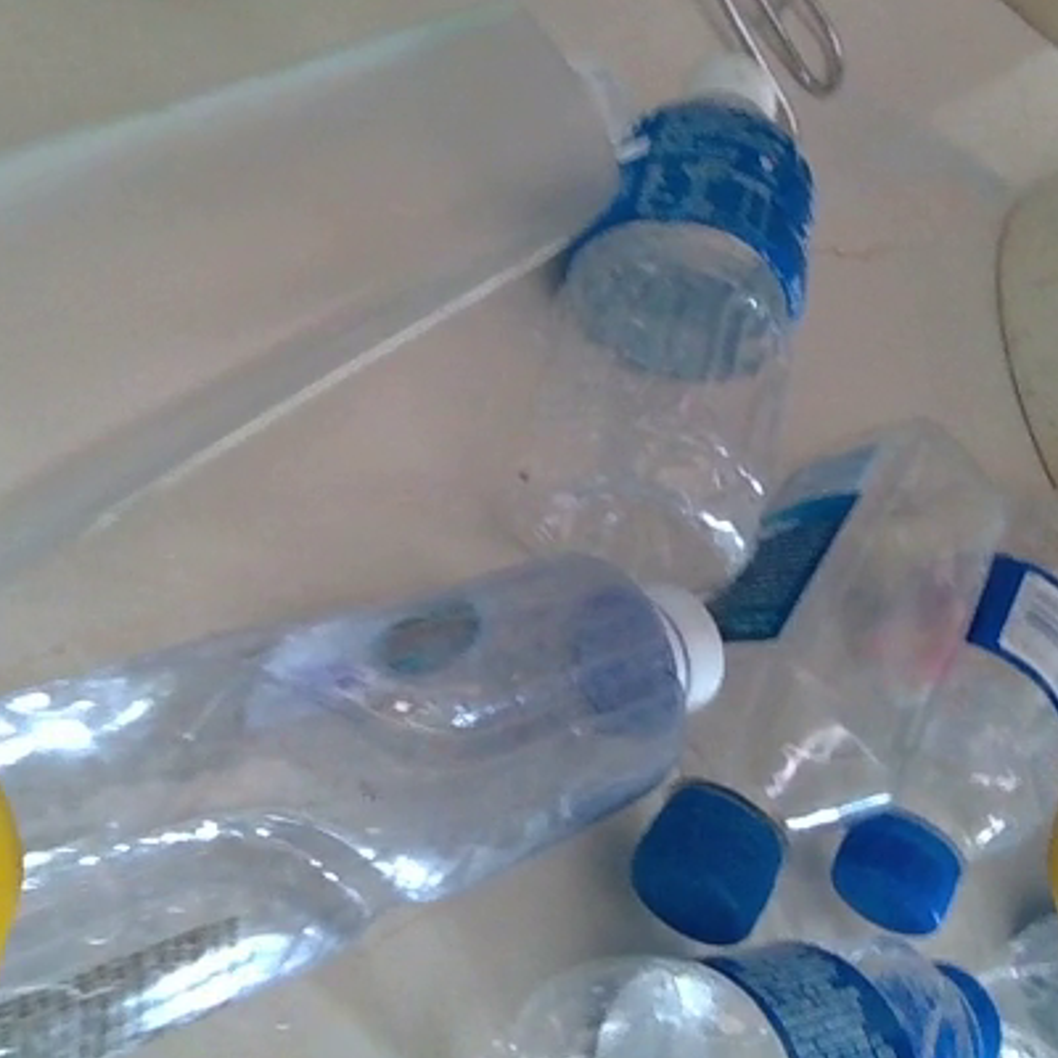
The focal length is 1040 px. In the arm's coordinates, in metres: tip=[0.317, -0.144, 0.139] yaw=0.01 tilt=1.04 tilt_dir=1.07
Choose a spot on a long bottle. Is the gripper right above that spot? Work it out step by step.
Long bottle: pixel (228, 800)
Where the gripper would land: (205, 840)
Gap right in the image: about 0.003 m
Gap up in the image: about 0.006 m
Image right, in the arm's axes = (cos(yaw), sin(yaw)) = (cos(0.01), sin(0.01)) = (1.000, 0.010)
Image up, in the arm's axes = (-sin(yaw), cos(yaw)) = (-0.010, 1.000)
Move = gap right * image right + gap up * image up = 0.003 * (1.000, 0.010) + 0.006 * (-0.010, 1.000) = (0.003, 0.006) m
Goal = tip + move = (0.317, -0.144) + (0.003, 0.006) = (0.320, -0.138) m
Length of the move = sqrt(0.003^2 + 0.006^2) = 0.007 m
Lined up (within 0.02 m)? 0.007 < 0.02, so yes
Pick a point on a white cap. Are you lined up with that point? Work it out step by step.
White cap: pixel (699, 649)
Where the gripper would land: (205, 840)
Gap right in the image: about 0.114 m
Gap up in the image: about 0.042 m
Image right, in the arm's axes = (cos(yaw), sin(yaw)) = (cos(0.01), sin(0.01)) = (1.000, 0.010)
Image up, in the arm's axes = (-sin(yaw), cos(yaw)) = (-0.010, 1.000)
Move = gap right * image right + gap up * image up = 0.114 * (1.000, 0.010) + 0.042 * (-0.010, 1.000) = (0.114, 0.043) m
Goal = tip + move = (0.317, -0.144) + (0.114, 0.043) = (0.431, -0.101) m
Length of the move = sqrt(0.114^2 + 0.043^2) = 0.122 m
Lined up (within 0.02 m)? 0.122 >= 0.02, so no
